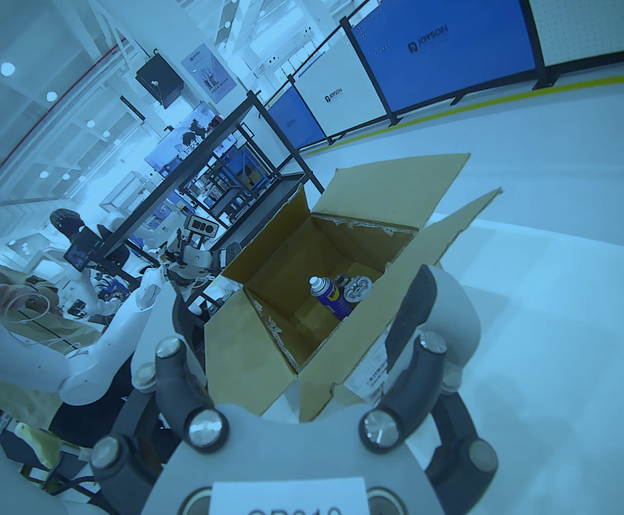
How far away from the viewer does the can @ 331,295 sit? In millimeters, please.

436 millimetres.

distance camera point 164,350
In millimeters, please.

77 millimetres.

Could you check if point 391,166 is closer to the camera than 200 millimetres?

No.

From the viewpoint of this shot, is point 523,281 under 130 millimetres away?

No.

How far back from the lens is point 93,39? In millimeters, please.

3352 millimetres.

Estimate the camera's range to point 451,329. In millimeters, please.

76 millimetres.

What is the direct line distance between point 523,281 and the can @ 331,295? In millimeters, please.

292 millimetres.

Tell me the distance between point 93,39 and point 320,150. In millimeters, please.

4097 millimetres.

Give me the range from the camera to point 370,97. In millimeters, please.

2638 millimetres.

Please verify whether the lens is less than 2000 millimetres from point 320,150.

No.

